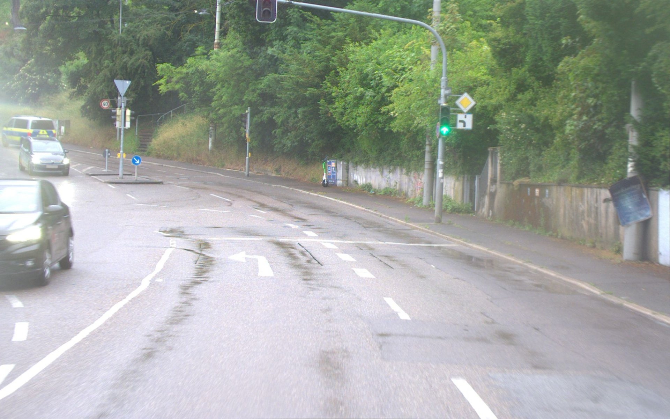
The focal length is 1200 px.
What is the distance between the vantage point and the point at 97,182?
177 ft

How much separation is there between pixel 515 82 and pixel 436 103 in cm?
645

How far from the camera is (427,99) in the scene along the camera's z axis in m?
38.2

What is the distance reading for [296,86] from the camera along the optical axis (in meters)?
48.8

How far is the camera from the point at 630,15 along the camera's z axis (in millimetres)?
20712

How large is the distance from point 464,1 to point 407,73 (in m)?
5.40

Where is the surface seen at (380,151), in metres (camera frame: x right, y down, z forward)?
(1.88, -2.12, 47.14)

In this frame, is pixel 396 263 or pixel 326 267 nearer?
pixel 326 267

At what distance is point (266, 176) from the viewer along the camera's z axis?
60632 millimetres

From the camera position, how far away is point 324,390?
30.3 feet

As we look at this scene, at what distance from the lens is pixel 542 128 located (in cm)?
3162

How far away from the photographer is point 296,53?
5481 centimetres

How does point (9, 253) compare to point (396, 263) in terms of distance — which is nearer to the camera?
point (9, 253)

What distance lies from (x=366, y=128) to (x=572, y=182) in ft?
57.2

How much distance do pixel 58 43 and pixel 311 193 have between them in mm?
32831

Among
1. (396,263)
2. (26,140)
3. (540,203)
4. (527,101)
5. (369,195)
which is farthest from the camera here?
(26,140)

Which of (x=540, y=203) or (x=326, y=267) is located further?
(x=540, y=203)

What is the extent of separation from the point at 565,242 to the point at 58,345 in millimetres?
18458

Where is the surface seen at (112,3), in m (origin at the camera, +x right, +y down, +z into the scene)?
(-13.94, -12.72, 75.83)

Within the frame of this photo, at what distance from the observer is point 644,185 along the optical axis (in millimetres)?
22002

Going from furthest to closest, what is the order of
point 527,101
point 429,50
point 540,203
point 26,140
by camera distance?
point 26,140 → point 429,50 → point 527,101 → point 540,203

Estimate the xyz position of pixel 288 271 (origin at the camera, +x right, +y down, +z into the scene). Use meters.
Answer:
(-0.75, 1.11, 19.99)

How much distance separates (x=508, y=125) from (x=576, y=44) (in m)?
7.07
